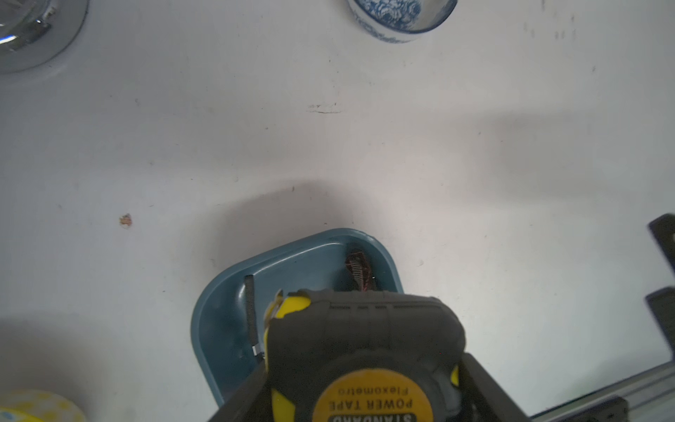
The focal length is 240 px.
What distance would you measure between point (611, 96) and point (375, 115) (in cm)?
37.6

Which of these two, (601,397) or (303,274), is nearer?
(303,274)

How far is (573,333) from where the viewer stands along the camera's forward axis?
14.35 inches

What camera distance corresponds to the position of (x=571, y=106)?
336mm

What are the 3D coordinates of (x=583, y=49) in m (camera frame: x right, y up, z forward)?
(0.329, 0.232, 0.336)

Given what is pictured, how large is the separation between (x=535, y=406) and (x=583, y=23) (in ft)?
1.732

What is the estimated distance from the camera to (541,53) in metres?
0.319

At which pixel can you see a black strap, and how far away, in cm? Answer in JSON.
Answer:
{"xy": [250, 317], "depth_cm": 22.9}

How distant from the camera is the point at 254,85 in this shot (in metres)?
0.237

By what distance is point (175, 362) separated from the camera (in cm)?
23.4

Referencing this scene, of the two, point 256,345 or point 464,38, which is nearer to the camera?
point 256,345

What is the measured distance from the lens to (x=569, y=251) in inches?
13.83

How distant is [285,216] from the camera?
0.823ft

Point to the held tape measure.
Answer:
(365, 351)

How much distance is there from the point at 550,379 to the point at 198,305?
48.5cm

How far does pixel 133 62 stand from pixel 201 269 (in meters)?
0.185

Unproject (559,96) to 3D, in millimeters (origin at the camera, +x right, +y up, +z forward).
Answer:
(289, 164, 330)

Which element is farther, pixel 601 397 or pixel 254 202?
pixel 601 397

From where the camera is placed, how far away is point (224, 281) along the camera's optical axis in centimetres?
19.5
